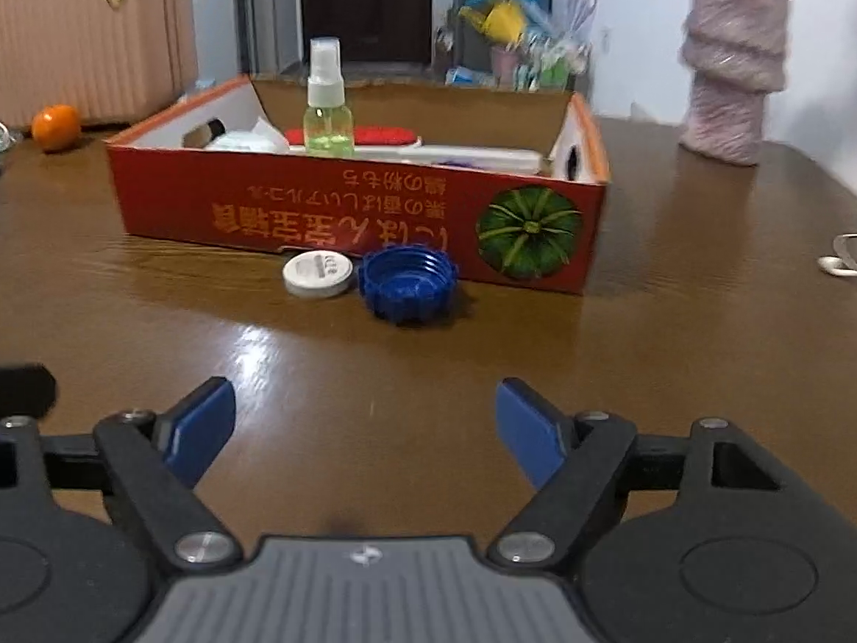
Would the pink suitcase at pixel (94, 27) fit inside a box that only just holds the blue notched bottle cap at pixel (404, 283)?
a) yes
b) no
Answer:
b
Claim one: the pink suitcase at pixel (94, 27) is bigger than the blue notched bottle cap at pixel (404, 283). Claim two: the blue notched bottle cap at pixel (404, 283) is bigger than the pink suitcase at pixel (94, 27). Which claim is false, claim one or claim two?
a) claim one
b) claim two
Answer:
b
